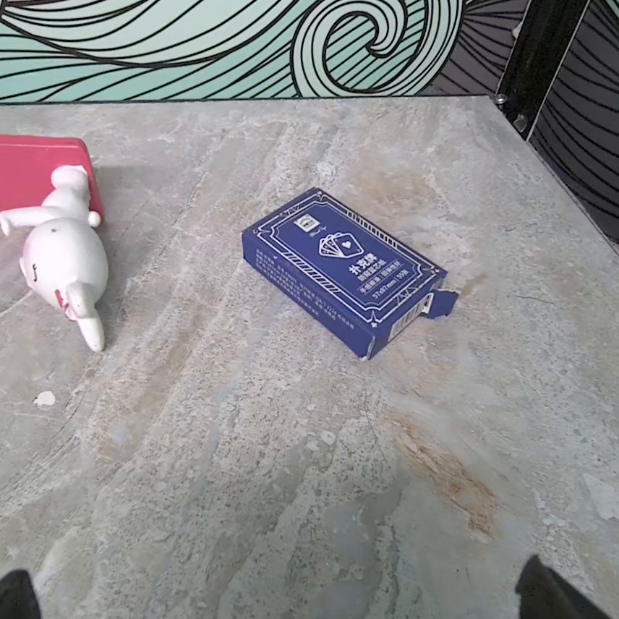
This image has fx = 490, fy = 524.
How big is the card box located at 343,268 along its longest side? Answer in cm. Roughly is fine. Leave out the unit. 9
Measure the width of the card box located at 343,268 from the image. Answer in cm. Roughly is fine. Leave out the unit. 6
